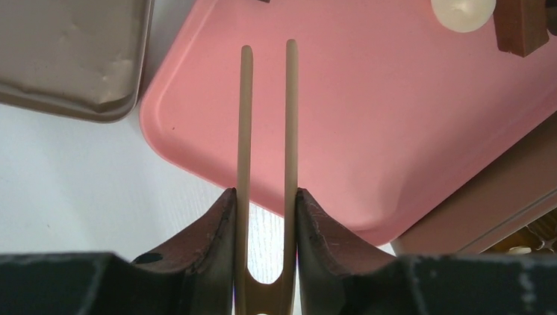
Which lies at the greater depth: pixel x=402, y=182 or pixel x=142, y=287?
Pixel x=402, y=182, it's more distant.
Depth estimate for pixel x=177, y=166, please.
Depth: 21.2 centimetres.
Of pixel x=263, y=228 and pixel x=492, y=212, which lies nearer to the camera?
It looks like pixel x=492, y=212 is nearer.
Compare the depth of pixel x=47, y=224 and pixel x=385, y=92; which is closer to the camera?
The nearer one is pixel x=385, y=92.
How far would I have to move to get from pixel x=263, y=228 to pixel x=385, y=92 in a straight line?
They're about 14.4 centimetres apart.
